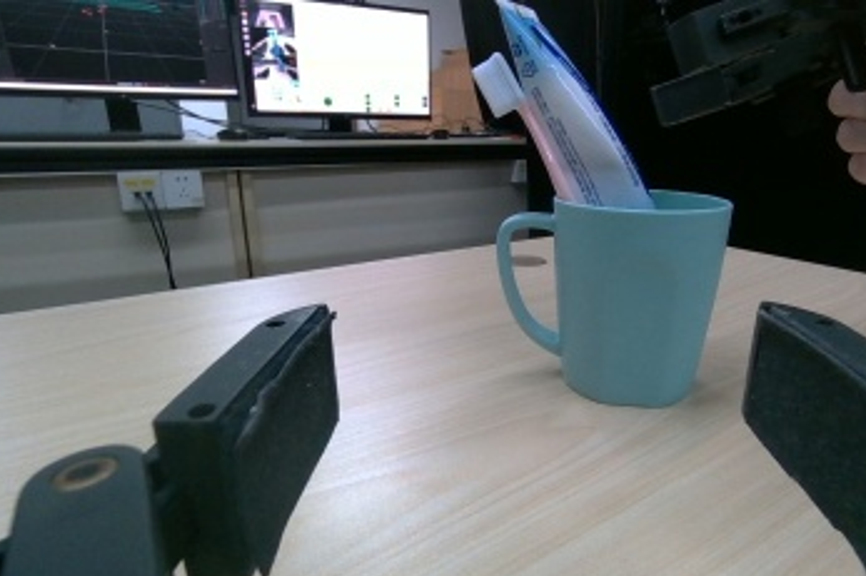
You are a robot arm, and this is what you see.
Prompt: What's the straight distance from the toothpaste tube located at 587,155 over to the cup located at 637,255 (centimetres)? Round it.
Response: 6 cm

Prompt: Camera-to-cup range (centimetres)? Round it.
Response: 24 cm

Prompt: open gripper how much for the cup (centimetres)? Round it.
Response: 11 cm

